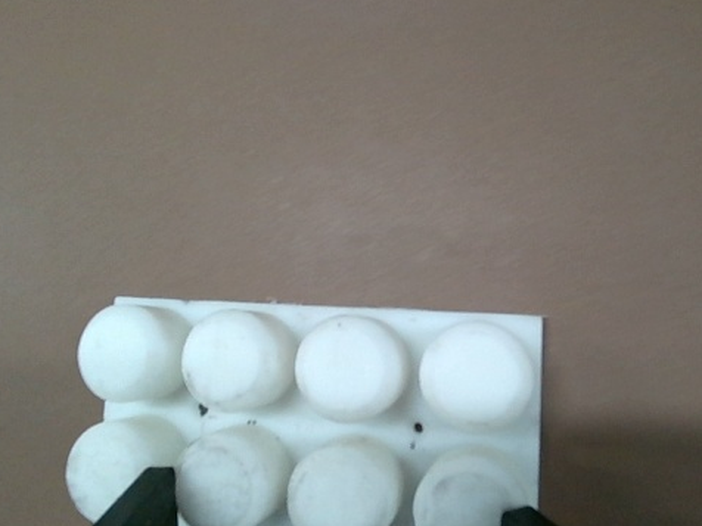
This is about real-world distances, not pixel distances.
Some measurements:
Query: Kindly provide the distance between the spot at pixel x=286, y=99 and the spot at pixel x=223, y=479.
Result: 0.115 m
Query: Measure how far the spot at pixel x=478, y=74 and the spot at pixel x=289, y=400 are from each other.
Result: 0.109 m
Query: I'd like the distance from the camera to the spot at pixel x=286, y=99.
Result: 0.185 m
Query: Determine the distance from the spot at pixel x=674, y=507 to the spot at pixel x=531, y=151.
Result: 0.102 m
